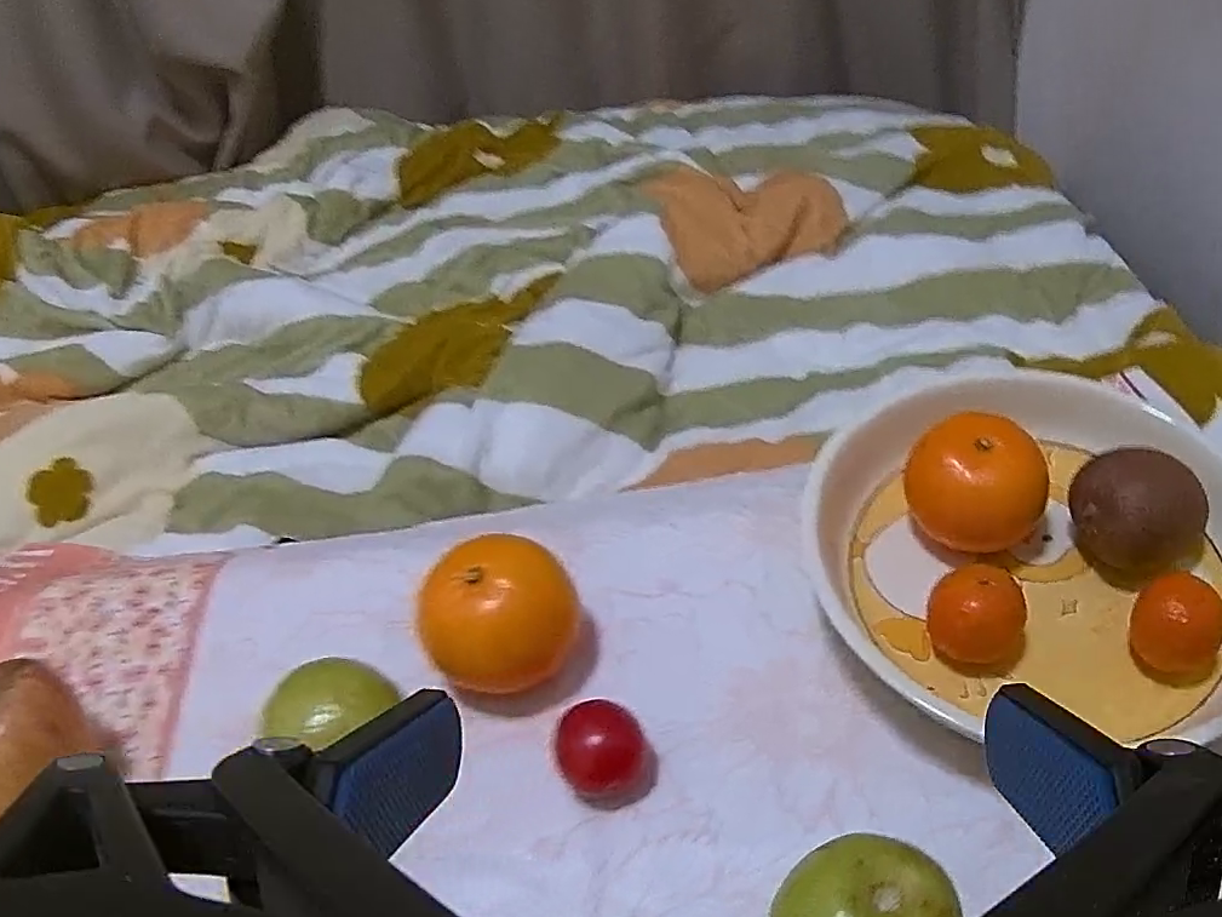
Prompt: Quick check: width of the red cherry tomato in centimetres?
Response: 2.9 cm

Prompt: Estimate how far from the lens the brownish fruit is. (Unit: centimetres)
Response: 23.1 cm

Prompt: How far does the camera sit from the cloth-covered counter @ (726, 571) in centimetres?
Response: 35.9 cm

